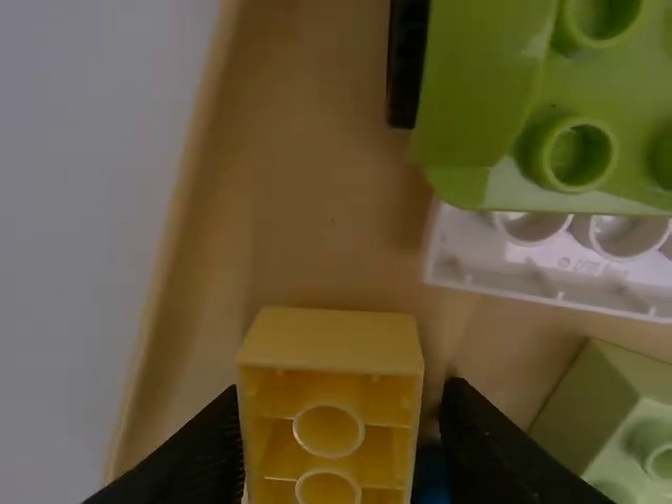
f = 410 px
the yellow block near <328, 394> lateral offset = 4 millimeters to the left
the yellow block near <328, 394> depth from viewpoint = 74 millimeters
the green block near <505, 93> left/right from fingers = 20 millimeters to the right
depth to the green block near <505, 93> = 51 millimeters
